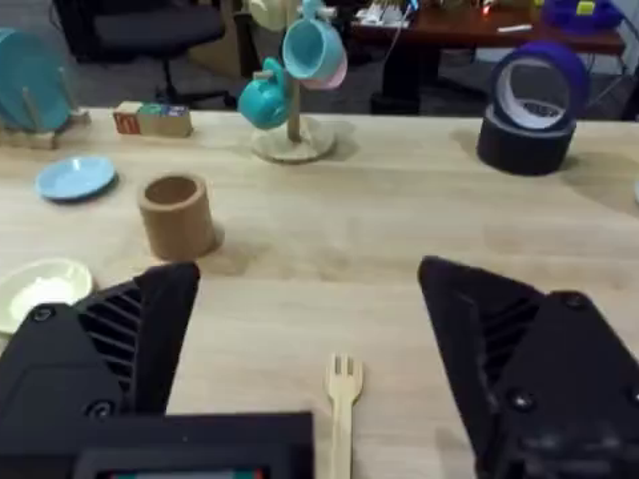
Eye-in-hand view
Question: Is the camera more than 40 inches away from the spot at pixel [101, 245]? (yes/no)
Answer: no

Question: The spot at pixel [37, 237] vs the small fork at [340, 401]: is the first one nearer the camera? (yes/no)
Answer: no

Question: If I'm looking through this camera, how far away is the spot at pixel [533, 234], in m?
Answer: Its depth is about 0.454 meters.

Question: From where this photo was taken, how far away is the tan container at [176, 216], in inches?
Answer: Roughly 15.3 inches from the viewpoint.

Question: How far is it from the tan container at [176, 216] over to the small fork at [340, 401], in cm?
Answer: Close to 19.3 centimeters.

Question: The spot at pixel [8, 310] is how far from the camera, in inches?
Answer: Estimated at 14.6 inches.

